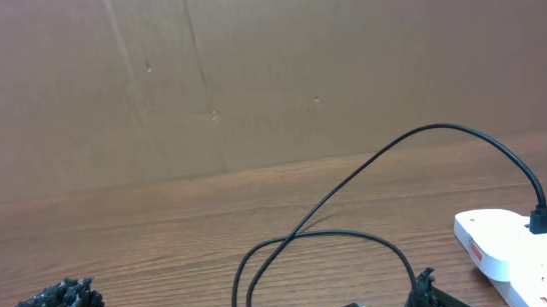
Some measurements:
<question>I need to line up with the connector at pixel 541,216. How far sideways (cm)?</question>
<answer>23.1 cm right</answer>
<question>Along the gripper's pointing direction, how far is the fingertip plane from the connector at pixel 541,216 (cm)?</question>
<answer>15.1 cm</answer>
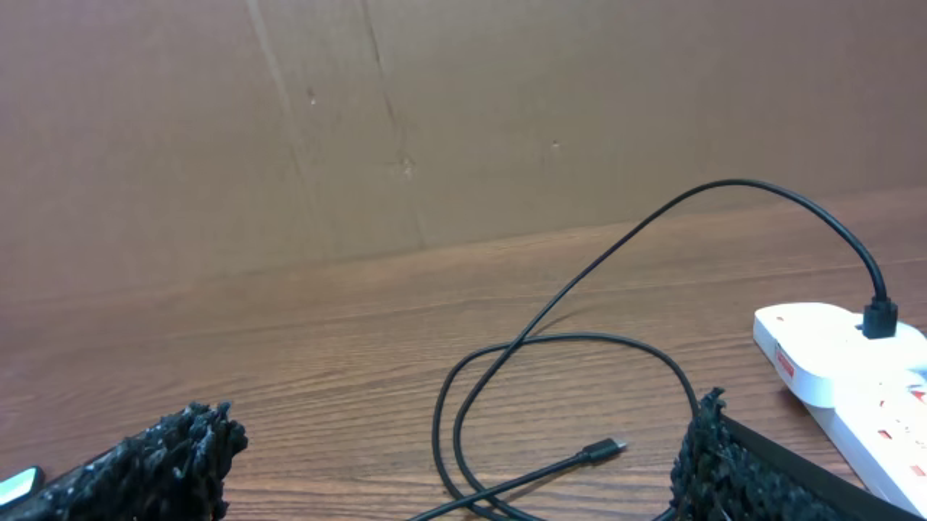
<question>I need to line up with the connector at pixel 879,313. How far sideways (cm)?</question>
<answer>23.1 cm right</answer>
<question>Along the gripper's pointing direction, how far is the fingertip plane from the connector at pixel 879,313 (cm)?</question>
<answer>15.1 cm</answer>
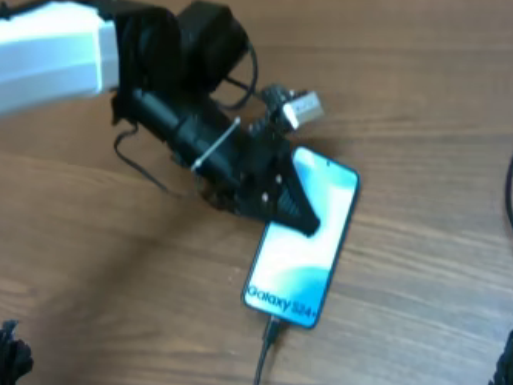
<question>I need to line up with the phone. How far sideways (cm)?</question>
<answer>2.6 cm right</answer>
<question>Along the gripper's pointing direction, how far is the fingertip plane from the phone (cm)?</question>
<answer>31.3 cm</answer>
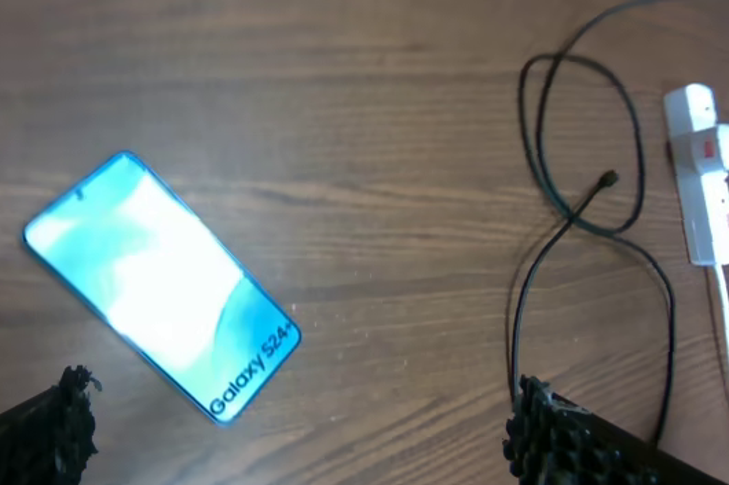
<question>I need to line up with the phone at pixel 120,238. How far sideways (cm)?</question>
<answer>10.3 cm left</answer>
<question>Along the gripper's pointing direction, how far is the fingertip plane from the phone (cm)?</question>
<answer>15.4 cm</answer>
